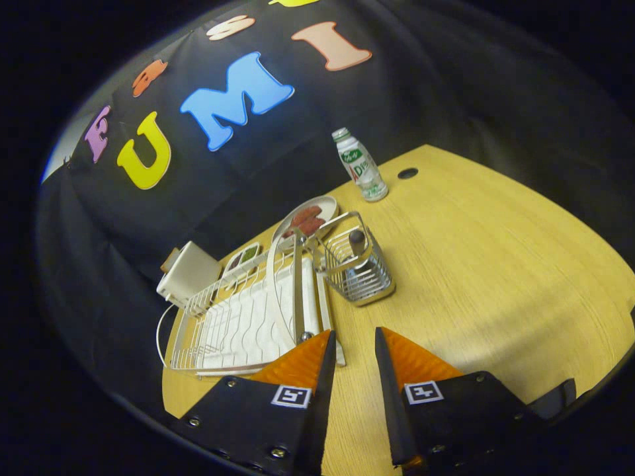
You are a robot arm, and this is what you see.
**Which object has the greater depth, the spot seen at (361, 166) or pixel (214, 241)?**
Pixel (214, 241)

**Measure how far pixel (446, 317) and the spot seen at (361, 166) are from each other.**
35.2 cm

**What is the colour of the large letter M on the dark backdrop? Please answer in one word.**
Blue

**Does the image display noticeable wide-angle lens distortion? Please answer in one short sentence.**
Yes, the image shows strong fisheye-style curvature.

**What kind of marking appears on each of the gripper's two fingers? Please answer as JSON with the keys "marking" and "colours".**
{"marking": "square fiducial tag", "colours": ["black", "white"]}

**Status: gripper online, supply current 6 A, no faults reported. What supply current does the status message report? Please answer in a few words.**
6 A

